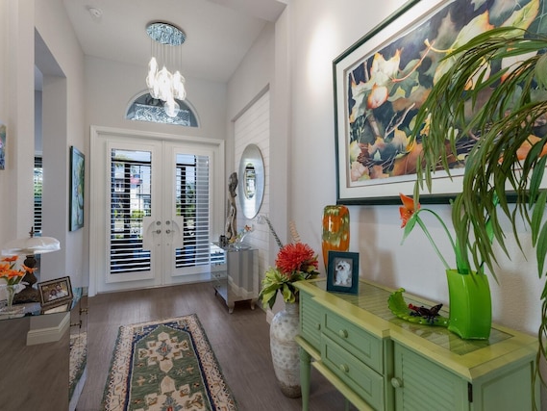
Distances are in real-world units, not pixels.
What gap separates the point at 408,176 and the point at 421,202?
0.17 m

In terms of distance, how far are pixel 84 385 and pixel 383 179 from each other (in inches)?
97.1

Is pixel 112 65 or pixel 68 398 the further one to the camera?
pixel 112 65

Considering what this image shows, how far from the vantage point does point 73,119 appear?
10.9 feet

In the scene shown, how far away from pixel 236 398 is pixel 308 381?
0.58 m

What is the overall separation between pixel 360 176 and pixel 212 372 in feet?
5.98

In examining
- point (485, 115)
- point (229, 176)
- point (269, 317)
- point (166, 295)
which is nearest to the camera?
point (485, 115)

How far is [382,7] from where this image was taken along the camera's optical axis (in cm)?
158

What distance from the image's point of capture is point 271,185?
110 inches

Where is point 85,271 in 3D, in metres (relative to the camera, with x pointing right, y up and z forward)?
(-2.69, -0.94, 3.88)

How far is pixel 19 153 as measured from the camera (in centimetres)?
185

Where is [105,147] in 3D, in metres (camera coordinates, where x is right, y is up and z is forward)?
(-2.50, 0.86, 4.04)

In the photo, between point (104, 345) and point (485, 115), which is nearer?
point (485, 115)

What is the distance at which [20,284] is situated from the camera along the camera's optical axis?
5.55 ft

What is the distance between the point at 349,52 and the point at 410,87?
0.59m

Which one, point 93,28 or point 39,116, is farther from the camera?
point 39,116

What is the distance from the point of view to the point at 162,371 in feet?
6.93

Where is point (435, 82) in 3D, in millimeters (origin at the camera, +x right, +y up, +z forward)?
(742, 566, 1248)

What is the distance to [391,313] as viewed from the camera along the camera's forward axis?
115 cm

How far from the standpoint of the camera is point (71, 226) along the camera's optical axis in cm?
323

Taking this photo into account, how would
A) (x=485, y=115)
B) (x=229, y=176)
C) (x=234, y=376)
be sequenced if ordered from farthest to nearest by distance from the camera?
1. (x=229, y=176)
2. (x=234, y=376)
3. (x=485, y=115)

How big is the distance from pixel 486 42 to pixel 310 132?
5.24ft

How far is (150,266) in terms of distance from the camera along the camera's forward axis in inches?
169
